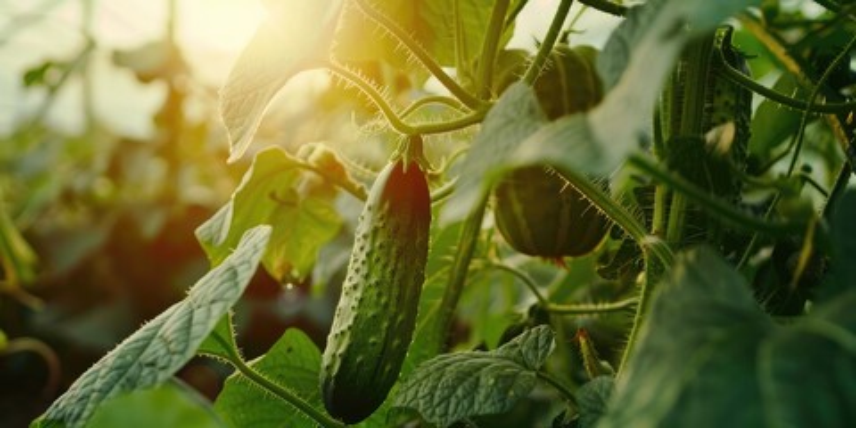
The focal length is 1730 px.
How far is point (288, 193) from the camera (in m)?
1.04
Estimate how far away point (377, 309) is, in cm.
81.4
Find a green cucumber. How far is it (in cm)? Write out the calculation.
Location: (378, 295)
Edge pixels: (346, 419), (411, 163)
Size in the image = √((411 - 346)² + (419 - 163)²) = 264 px
Actual size ≈ 12.5 cm
Distance from the camera = focal length · actual size / size in the image = 1730 · 12.5 / 264 = 81.9 cm
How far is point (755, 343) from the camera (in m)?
0.57
